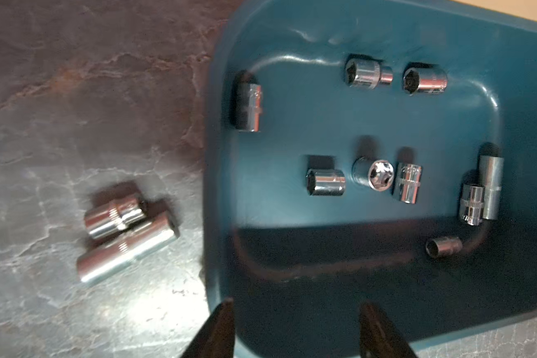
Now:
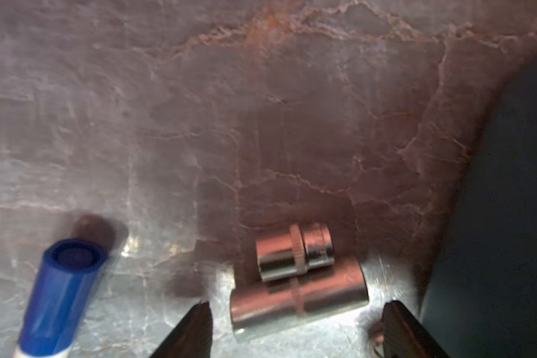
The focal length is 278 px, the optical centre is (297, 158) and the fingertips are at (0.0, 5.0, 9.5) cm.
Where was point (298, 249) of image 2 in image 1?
[115, 214]
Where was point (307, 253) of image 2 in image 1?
[122, 216]
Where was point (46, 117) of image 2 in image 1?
out of view
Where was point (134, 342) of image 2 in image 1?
[15, 318]
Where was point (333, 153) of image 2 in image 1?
[136, 148]
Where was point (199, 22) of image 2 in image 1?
[14, 85]
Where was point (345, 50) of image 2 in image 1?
[124, 82]
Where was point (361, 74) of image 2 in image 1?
[140, 95]
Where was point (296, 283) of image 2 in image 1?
[123, 238]
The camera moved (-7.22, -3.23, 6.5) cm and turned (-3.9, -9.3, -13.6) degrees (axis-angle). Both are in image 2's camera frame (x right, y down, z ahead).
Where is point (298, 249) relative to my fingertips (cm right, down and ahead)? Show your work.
In image 1: (115, 214)
Lens distortion: small
With the camera's turn undone = (115, 214) rotated by (3.9, 9.3, 13.6) degrees = (169, 156)
Parallax in x = 169 - 298 = -129 px
Pixels from centre = 169 - 297 = -128 px
Depth = (focal length * move right - pixels from centre * move ahead) / parallax = (278 * (-7.22) - (-128) * 6.5) / (-129) = (-2007.16 - (-832)) / (-129) = -1175.16 / (-129) = 9.1 cm
Right of the camera ≈ 0.1 cm
Down from the camera ≈ 2.8 cm
From the fingertips = (right, down, depth) - fingertips = (0.1, 2.8, 9.1) - (0.0, 5.0, 9.5) = (0.1, -2.2, -0.4) cm
Would the fingertips close on that exact spot? no
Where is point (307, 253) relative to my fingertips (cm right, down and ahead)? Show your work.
In image 1: (122, 216)
Lens distortion: small
With the camera's turn undone = (122, 216) rotated by (3.9, 9.3, 13.6) degrees = (175, 159)
Parallax in x = 175 - 307 = -132 px
Pixels from centre = 175 - 297 = -122 px
Depth = (focal length * move right - pixels from centre * move ahead) / parallax = (278 * (-7.22) - (-122) * 6.5) / (-132) = (-2007.16 - (-793)) / (-132) = -1214.16 / (-132) = 9.2 cm
Right of the camera ≈ 0.3 cm
Down from the camera ≈ 3.0 cm
From the fingertips = (right, down, depth) - fingertips = (0.3, 3.0, 9.2) - (0.0, 5.0, 9.5) = (0.3, -2.0, -0.3) cm
Would the fingertips close on that exact spot? no
